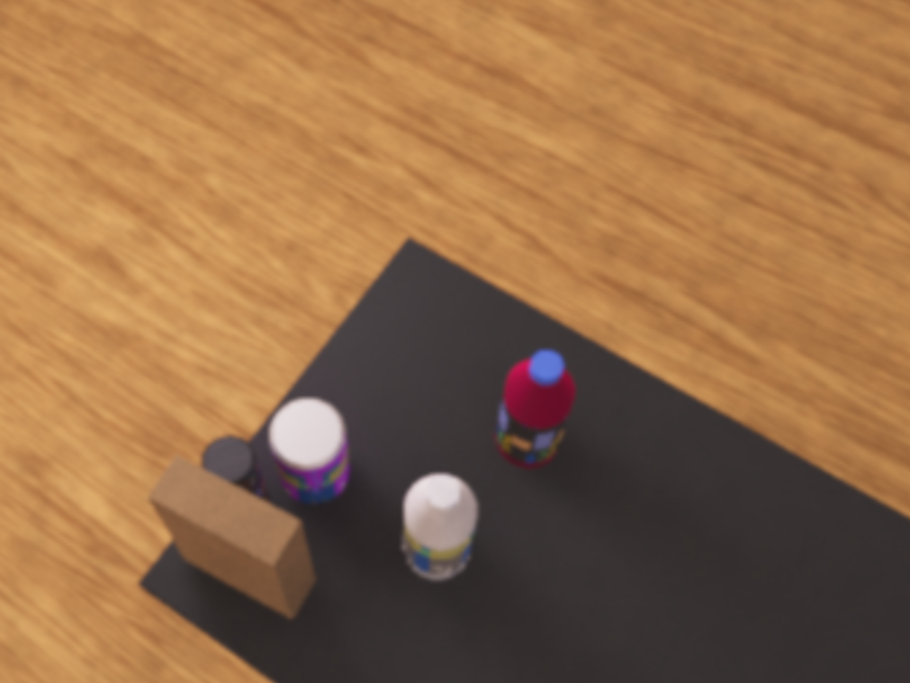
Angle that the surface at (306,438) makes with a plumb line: 90°
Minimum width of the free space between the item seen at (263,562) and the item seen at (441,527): 9.5 centimetres
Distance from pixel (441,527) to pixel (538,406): 15.1 centimetres
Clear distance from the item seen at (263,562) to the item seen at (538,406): 23.7 centimetres
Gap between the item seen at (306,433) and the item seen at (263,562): 6.3 centimetres
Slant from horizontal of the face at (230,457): 0°
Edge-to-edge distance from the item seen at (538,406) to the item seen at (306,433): 16.1 centimetres
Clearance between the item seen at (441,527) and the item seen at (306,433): 8.2 centimetres
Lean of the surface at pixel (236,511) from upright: 90°
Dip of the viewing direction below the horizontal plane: 63°
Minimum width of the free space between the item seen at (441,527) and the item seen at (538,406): 8.7 centimetres
